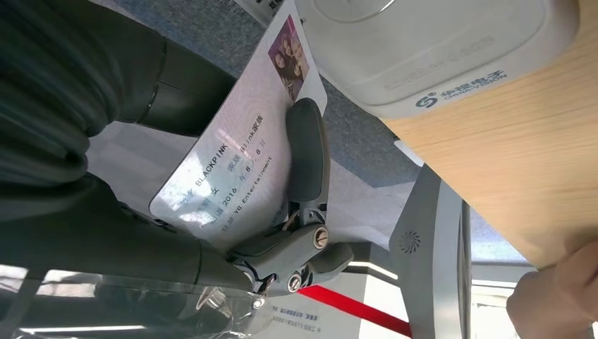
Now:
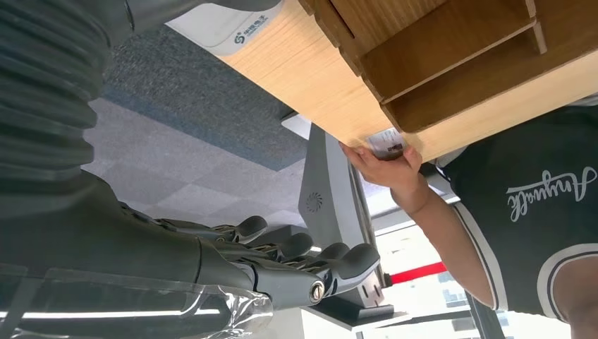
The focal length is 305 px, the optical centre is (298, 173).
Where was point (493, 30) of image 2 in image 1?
out of view
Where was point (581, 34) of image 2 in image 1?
out of view
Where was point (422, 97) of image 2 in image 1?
out of view
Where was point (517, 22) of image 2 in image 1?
out of view
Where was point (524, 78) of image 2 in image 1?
out of view
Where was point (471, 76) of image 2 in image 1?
out of view
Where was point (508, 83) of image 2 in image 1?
out of view
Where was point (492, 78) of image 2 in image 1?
out of view
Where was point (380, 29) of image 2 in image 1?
out of view
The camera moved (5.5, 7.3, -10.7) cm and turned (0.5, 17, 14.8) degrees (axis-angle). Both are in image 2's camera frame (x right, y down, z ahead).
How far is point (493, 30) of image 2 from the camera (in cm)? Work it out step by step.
Same point in image 1: out of view, so can't triangulate
Estimated depth: about 17.3 cm
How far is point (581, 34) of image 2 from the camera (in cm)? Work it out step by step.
Same point in image 1: out of view, so can't triangulate
Estimated depth: about 16.7 cm
